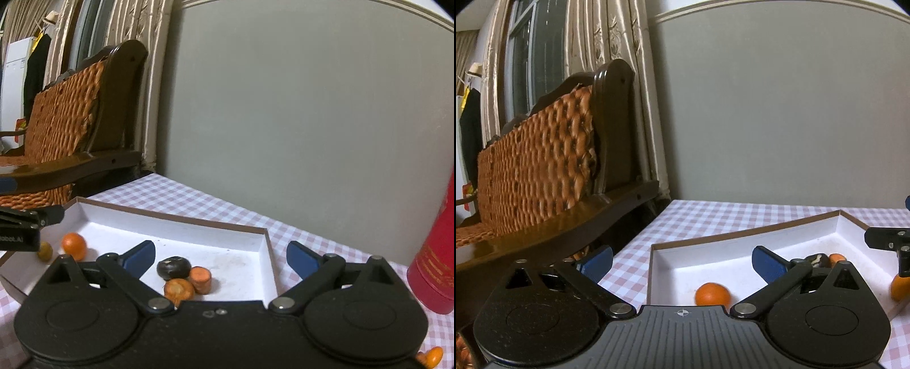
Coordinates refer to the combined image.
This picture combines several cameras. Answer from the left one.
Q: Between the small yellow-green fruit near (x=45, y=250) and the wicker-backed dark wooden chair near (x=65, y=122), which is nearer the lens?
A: Pretty sure it's the small yellow-green fruit.
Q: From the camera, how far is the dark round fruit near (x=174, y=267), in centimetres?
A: Depth: 23.2 cm.
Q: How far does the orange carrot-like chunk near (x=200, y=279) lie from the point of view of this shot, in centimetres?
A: Maybe 22.6 cm.
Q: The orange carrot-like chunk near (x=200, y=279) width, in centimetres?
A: 2.6 cm, roughly.
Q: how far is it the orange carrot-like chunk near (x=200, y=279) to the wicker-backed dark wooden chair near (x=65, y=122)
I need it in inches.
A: ~27.8 in
